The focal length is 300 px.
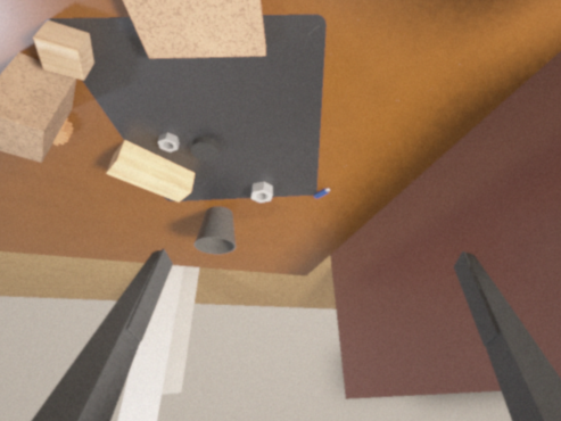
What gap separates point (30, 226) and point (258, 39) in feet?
2.276

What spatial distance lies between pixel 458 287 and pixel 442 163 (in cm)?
27.7

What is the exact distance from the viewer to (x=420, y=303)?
2.160 ft

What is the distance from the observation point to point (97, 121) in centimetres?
45.8

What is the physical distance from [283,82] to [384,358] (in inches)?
27.84

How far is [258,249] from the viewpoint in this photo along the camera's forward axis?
0.850 m

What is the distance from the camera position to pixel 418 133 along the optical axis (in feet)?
1.540

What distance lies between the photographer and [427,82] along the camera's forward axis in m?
0.388

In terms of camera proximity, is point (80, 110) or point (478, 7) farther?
point (80, 110)

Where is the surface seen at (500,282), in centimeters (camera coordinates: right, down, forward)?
(38.4, 12.6, 48.7)

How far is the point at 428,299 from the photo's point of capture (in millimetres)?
637

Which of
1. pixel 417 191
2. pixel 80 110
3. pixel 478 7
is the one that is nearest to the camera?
pixel 478 7

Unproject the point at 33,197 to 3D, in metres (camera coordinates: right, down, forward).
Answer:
(-0.466, -0.027, 0.624)

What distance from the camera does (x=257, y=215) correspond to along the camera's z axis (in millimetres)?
691

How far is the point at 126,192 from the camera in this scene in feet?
2.009

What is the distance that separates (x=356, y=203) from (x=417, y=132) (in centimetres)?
22.0
